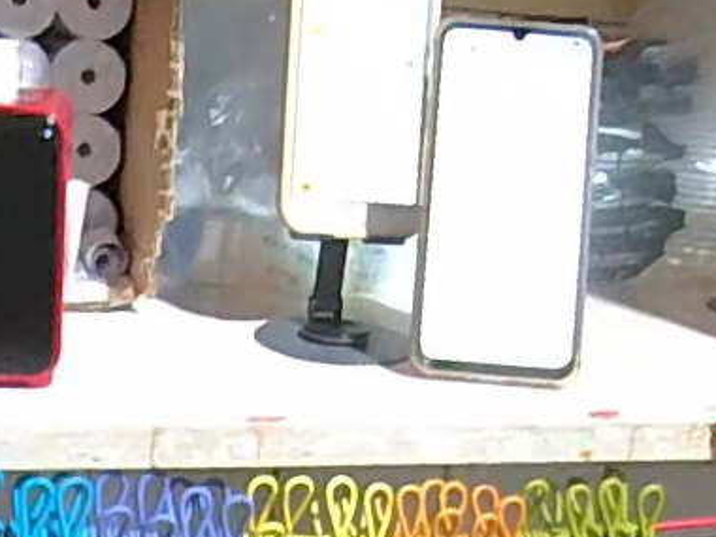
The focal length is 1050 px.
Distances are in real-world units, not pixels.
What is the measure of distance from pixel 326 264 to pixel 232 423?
0.521ft

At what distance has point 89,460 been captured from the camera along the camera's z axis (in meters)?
0.399

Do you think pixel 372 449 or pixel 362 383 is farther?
pixel 362 383

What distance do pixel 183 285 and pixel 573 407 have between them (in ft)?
0.898

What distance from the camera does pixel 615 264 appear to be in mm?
754

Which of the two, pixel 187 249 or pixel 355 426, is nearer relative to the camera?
pixel 355 426

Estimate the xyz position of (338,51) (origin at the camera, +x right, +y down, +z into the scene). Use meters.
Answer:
(-0.010, -0.107, 0.523)

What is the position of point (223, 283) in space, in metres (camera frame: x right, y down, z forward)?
(-0.083, 0.009, 0.646)

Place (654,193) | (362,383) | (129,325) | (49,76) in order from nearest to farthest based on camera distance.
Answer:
(362,383) < (129,325) < (49,76) < (654,193)

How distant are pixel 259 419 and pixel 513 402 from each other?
0.125 meters

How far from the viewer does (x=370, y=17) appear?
52.9 cm

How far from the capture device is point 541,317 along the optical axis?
50.5 cm

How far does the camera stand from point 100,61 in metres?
0.649

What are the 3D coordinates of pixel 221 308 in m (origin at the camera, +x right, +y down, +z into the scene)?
(-0.084, 0.024, 0.643)

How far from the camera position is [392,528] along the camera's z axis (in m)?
0.435

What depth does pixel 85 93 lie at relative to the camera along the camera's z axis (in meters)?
0.650

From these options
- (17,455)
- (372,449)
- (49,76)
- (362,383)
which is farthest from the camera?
(49,76)

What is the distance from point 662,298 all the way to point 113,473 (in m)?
0.476

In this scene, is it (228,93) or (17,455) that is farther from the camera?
(228,93)

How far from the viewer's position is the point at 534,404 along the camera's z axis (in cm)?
47.9

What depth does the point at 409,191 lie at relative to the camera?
0.528 m

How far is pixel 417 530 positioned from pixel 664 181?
1.268ft

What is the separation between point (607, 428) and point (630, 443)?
0.049 feet
